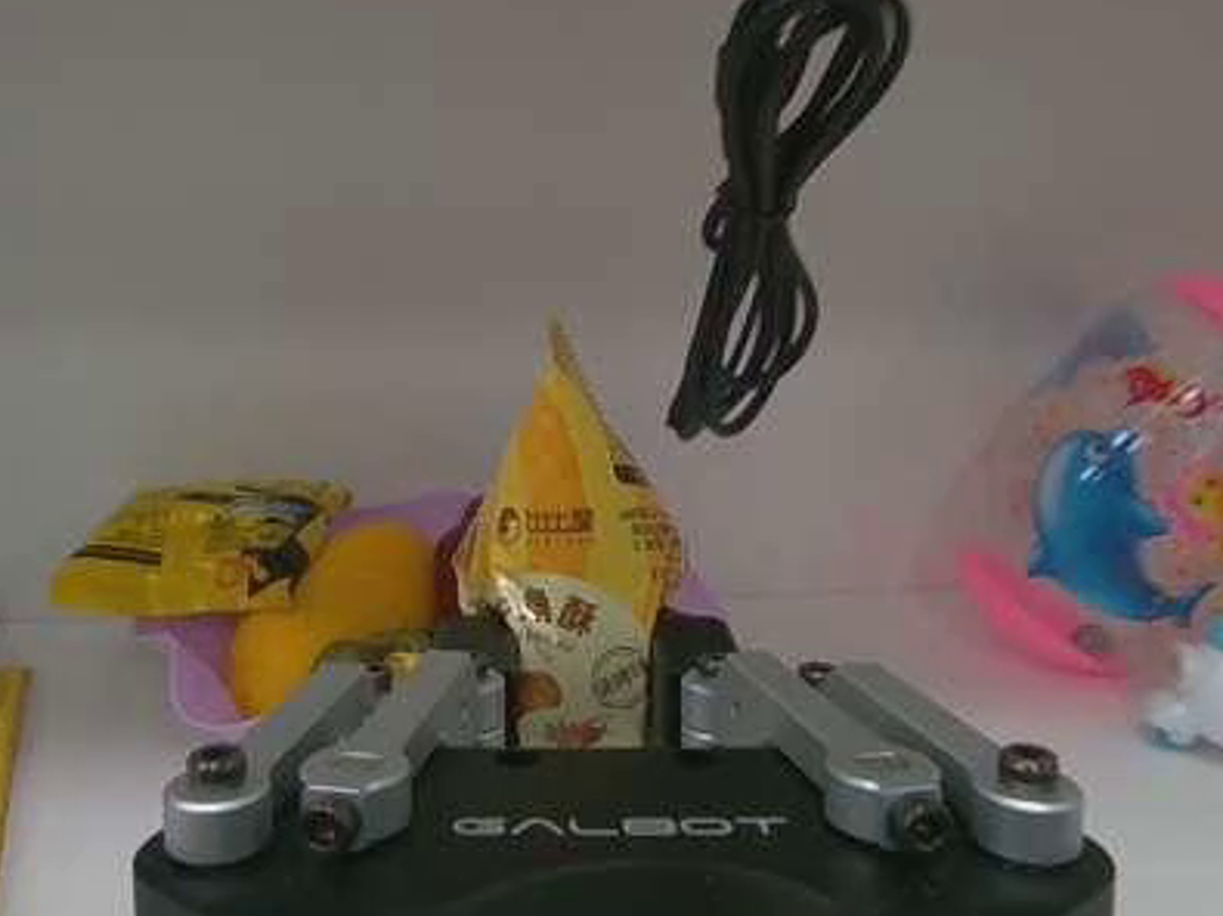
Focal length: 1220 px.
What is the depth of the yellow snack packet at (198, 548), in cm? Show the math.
Physical size ≈ 9.1 cm
Endpoints: (73, 554), (321, 543)
Apparent size = √((321 − 73)² + (554 − 543)²) = 248 px
Distance from the camera = focal length × physical size ÷ apparent size = 1220 × 9.1 ÷ 248 = 44.8 cm
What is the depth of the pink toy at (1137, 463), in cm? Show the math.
Physical size ≈ 9.6 cm
Endpoints: (1039, 387), (1222, 529)
Apparent size = √((1222 − 1039)² + (529 − 387)²) = 232 px
Distance from the camera = focal length × physical size ÷ apparent size = 1220 × 9.6 ÷ 232 = 50.5 cm
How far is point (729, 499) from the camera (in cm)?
59.0
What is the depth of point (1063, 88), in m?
0.56
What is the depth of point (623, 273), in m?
0.56
